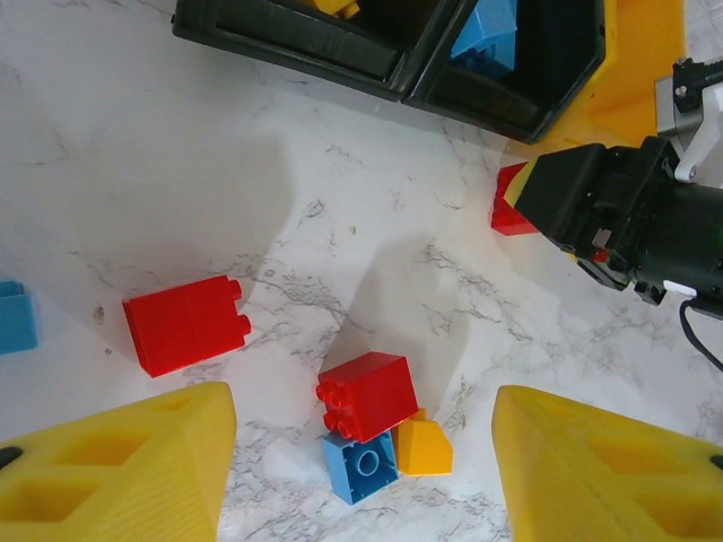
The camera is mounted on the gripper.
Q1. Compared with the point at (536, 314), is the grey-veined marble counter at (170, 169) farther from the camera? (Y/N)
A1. N

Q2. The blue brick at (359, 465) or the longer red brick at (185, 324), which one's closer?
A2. the longer red brick

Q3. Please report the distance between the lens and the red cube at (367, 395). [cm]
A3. 22.0 centimeters

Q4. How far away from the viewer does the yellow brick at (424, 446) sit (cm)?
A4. 23.7 centimeters

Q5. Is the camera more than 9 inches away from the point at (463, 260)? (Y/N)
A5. Y

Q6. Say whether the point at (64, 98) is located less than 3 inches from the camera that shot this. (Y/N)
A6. N

